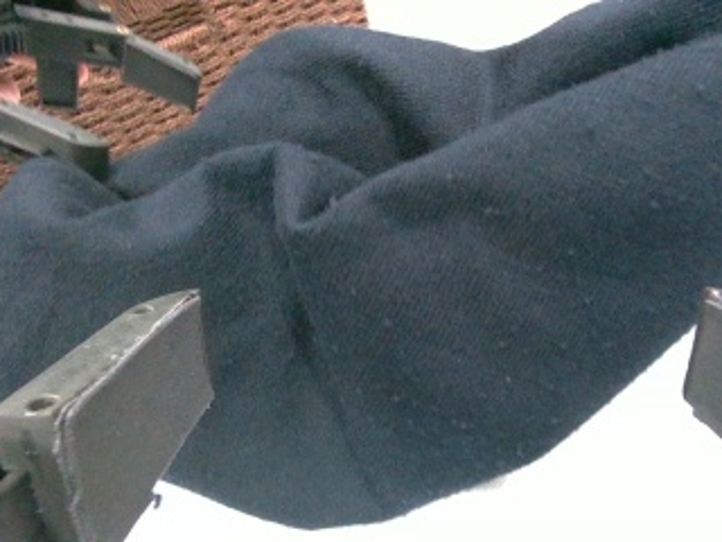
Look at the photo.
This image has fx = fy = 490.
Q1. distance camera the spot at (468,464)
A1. Roughly 13.2 centimetres from the viewpoint.

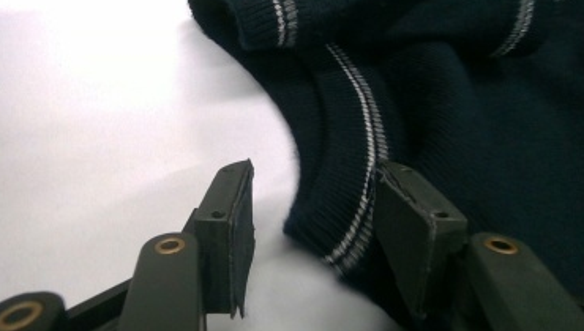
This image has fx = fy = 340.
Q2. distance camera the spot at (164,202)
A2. Roughly 11.5 centimetres from the viewpoint.

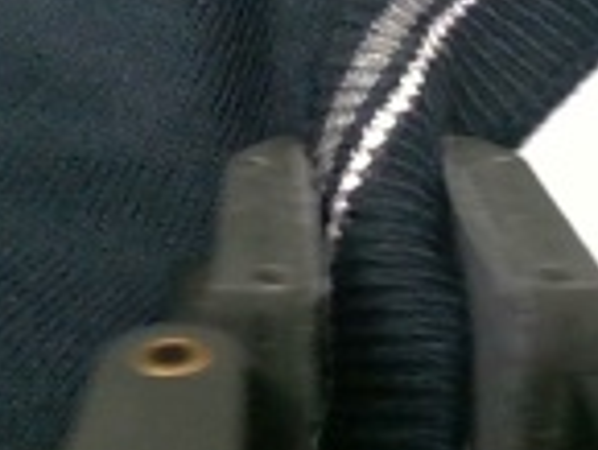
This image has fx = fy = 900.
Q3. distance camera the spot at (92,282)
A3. Roughly 9.4 centimetres from the viewpoint.

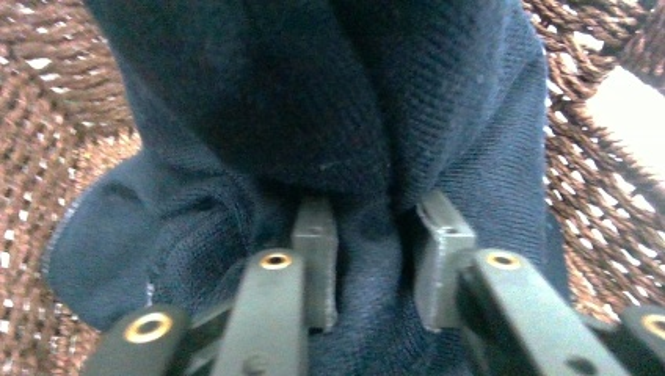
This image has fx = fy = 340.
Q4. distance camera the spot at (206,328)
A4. Roughly 6.3 centimetres from the viewpoint.

